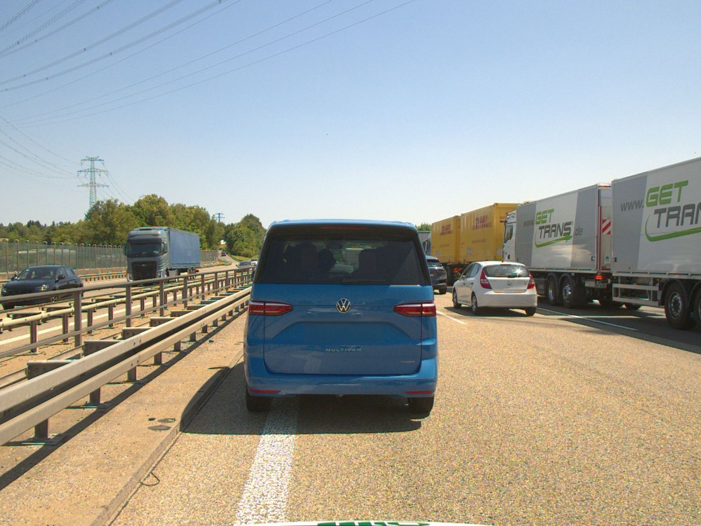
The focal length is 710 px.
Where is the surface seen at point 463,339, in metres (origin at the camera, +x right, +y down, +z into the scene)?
(2.15, 1.40, 13.57)

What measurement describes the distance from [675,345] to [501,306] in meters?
6.80

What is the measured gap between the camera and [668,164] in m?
16.5

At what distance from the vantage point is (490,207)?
3387 centimetres

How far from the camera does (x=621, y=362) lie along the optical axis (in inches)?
429

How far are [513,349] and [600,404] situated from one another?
4.63 meters

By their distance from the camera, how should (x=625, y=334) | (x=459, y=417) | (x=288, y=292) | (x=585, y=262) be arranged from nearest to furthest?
(x=288, y=292) → (x=459, y=417) → (x=625, y=334) → (x=585, y=262)

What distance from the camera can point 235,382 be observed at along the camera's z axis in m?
8.66

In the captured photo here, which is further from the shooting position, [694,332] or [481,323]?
[481,323]

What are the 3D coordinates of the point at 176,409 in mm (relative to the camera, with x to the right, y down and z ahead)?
(-1678, 1344, 6794)

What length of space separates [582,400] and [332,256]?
328cm

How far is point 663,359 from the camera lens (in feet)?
36.7

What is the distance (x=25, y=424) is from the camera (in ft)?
13.7

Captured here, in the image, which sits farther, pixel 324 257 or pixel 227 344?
pixel 227 344

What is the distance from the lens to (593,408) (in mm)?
7391

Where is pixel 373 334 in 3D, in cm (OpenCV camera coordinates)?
(20, 61, 635)

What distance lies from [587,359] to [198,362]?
598cm

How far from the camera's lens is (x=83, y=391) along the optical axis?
5.29 m

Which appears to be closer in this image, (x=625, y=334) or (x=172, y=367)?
(x=172, y=367)

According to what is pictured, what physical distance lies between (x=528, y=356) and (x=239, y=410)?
5921 millimetres

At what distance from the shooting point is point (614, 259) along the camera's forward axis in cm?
1957

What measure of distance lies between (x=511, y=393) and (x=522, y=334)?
6.76m

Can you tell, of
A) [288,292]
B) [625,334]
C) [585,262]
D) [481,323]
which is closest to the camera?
[288,292]
